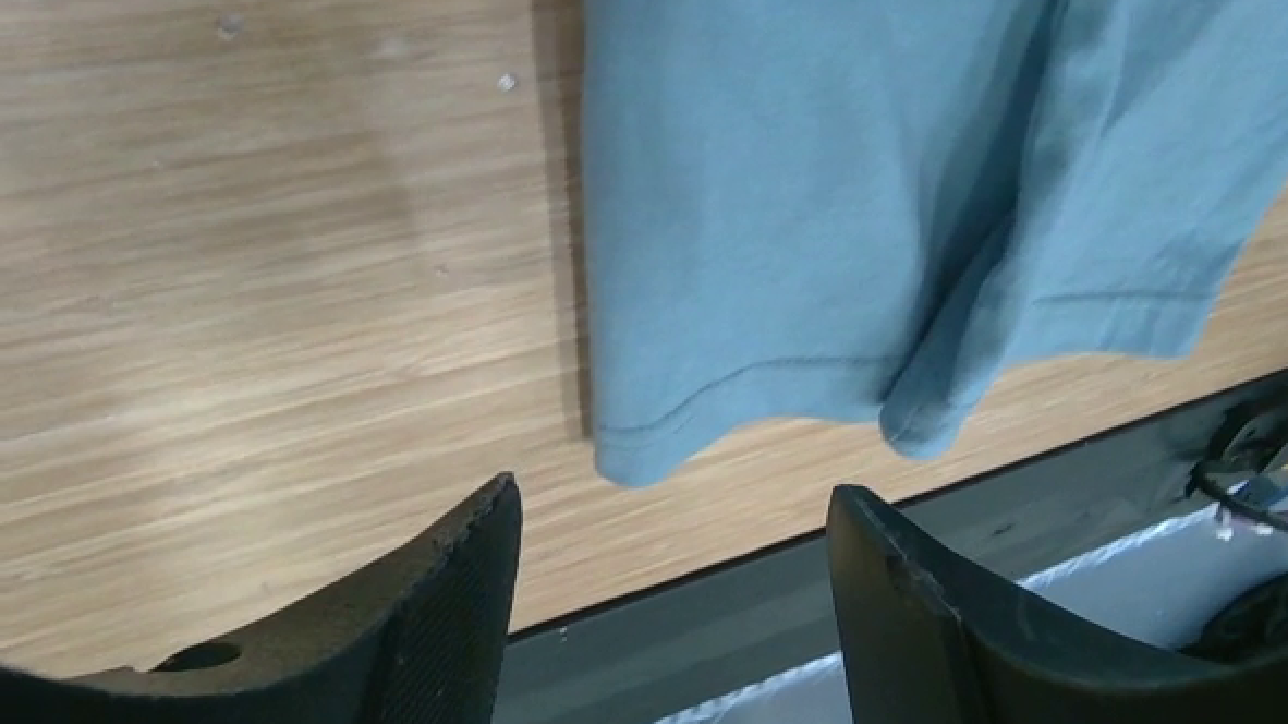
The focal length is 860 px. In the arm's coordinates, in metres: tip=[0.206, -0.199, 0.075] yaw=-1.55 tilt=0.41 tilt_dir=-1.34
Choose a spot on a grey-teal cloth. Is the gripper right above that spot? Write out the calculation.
Grey-teal cloth: pixel (938, 121)
Spot straight below the gripper: (578, 297)
Offset right in the image: about 0.087 m
Offset up in the image: about 0.024 m
Image right, in the arm's axes = (cos(yaw), sin(yaw)) = (cos(-1.55), sin(-1.55)) = (0.021, -1.000)
Image up, in the arm's axes = (-sin(yaw), cos(yaw)) = (1.000, 0.021)
Move = offset right * image right + offset up * image up = 0.087 * (0.021, -1.000) + 0.024 * (1.000, 0.021) = (0.026, -0.086) m
Target = tip + move = (0.206, -0.199) + (0.026, -0.086) = (0.232, -0.285) m
Length of the move = sqrt(0.026^2 + (-0.086)^2) = 0.090 m
Lined up (within 0.02 m)? 0.090 >= 0.02, so no
